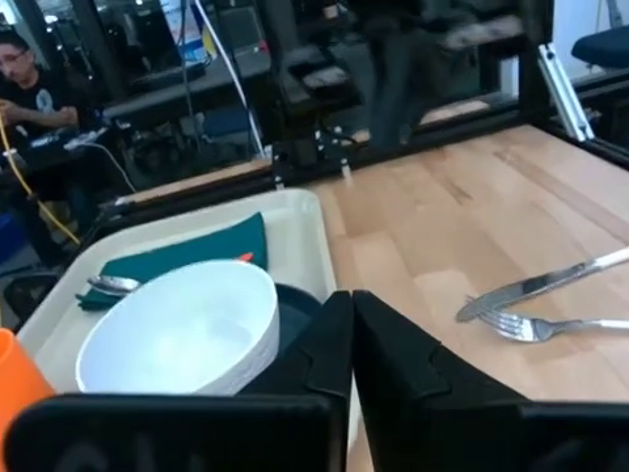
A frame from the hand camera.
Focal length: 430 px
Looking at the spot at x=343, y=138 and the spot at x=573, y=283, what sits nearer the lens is the spot at x=573, y=283.
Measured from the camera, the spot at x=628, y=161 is 0.504 m away.
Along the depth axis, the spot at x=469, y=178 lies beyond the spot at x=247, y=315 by 0.215 m.
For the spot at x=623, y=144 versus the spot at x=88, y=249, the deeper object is the spot at x=623, y=144.
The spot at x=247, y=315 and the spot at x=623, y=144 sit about 0.674 m from each other.
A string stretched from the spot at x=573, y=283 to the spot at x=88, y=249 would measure 0.590 m.
